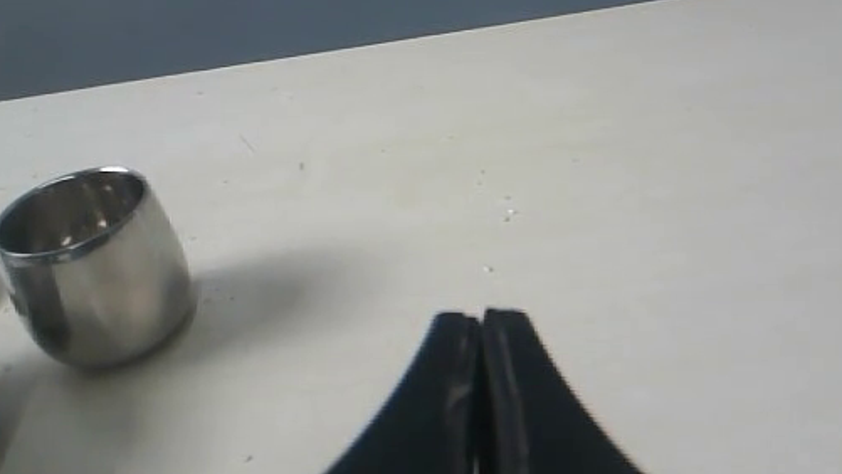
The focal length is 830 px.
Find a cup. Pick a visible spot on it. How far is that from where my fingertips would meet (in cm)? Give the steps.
Where the fingertips would meet: pixel (484, 368), depth ≈ 12.0 cm
Cup: pixel (69, 226), depth ≈ 40.0 cm
Forward = object depth - fingertip depth = 40.0 - 12.0 = 28.0 cm
Right of the fingertips ≈ -20.0 cm
Down from the fingertips ≈ 0.5 cm
Straight-line distance = √(forward² + right² + down²) = √(28.0² + (-20.0)² + 0.5²) = 34.4 cm
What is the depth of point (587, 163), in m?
0.49
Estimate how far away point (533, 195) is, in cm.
47.2
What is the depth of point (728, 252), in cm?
41.1
